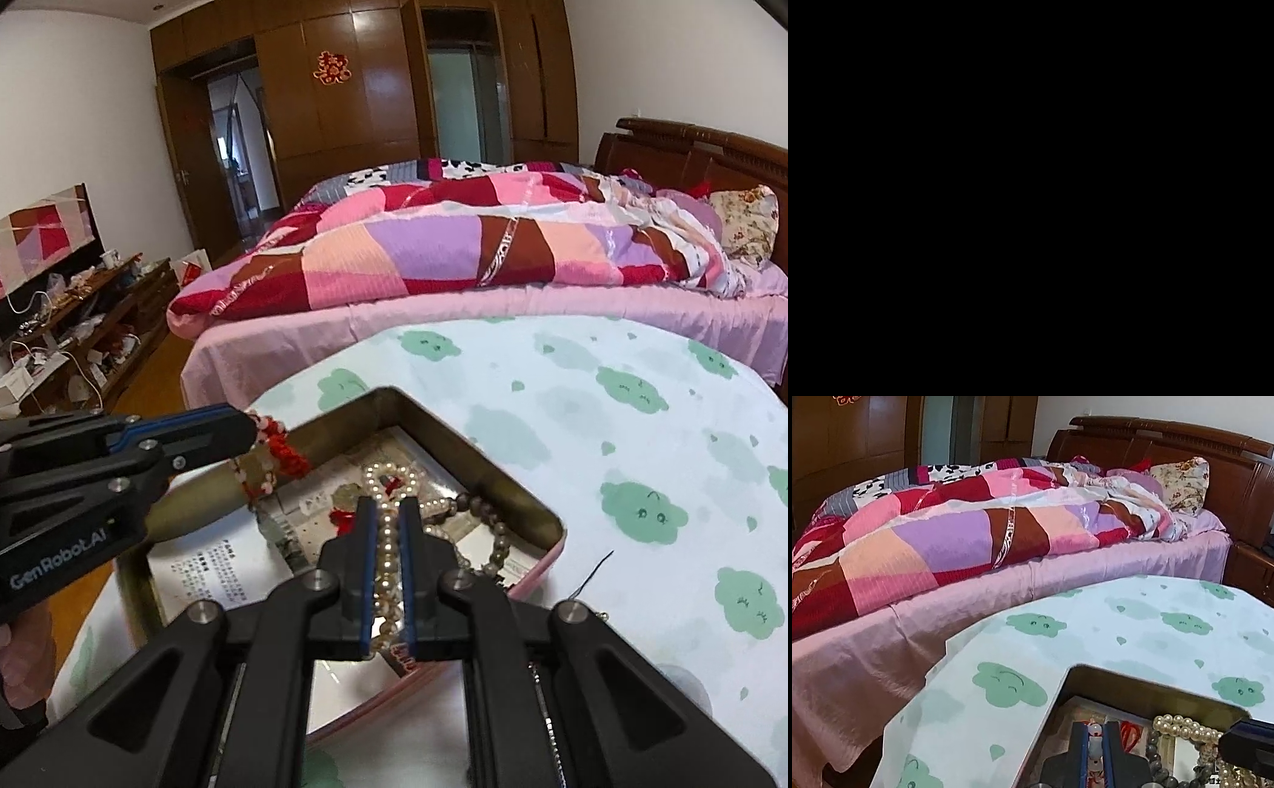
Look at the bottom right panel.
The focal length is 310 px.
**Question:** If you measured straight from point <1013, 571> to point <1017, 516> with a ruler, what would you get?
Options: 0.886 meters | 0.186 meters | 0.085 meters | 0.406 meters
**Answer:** 0.186 meters

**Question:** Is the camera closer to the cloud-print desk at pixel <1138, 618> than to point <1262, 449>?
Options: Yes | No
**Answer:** Yes

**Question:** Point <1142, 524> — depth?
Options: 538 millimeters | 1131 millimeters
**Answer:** 1131 millimeters

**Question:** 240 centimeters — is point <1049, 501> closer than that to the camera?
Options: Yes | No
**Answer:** Yes

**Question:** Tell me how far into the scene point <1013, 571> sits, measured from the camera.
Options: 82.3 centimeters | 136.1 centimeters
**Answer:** 82.3 centimeters

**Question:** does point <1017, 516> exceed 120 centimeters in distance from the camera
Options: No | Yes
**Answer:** No

